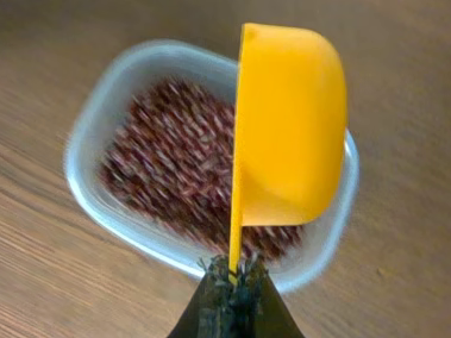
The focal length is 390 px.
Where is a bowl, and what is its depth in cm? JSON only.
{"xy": [158, 60], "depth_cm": 23.6}
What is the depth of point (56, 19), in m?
0.32
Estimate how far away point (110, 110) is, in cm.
23.0
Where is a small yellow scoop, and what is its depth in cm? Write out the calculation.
Position in the image: (290, 82)
Edges: (235, 147), (343, 152)
Size in the image = sqrt((343 - 235)^2 + (152 - 147)^2) = 108 px
True size ≈ 2.9 cm
Depth = focal length * true size / size in the image = 390 * 2.9 / 108 = 10.5 cm
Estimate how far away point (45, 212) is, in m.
0.27
